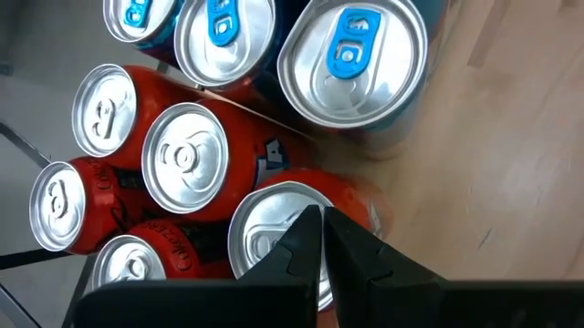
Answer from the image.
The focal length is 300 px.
Q1. How far is the spot at pixel [357, 154] beyond the spot at pixel [347, 28] as seen from the camera?
1: 0.178 m 2: 0.265 m
A1. 1

Q2. Could you work out the distance between the spot at pixel [120, 151] and the spot at pixel [539, 93]?
1: 0.299 m 2: 1.026 m 3: 0.554 m
A2. 1

Q3. Say which is more distant from the camera: the spot at pixel [214, 265] or the spot at pixel [539, 93].
1: the spot at pixel [214, 265] 2: the spot at pixel [539, 93]
A3. 2

Q4. Tell me the distance between the camera and the spot at pixel [276, 188].
1: 0.205 m 2: 0.122 m 3: 0.073 m
A4. 2

